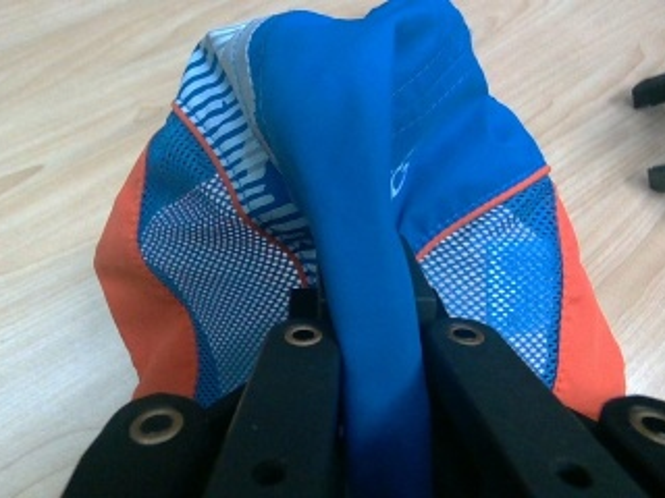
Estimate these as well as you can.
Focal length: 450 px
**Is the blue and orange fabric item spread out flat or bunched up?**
It is bunched up.

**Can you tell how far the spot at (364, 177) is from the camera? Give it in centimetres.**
around 8.4 centimetres

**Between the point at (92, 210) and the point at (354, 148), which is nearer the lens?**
the point at (354, 148)

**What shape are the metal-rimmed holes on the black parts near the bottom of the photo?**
They are round.

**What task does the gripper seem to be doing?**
Grasping a fabric item

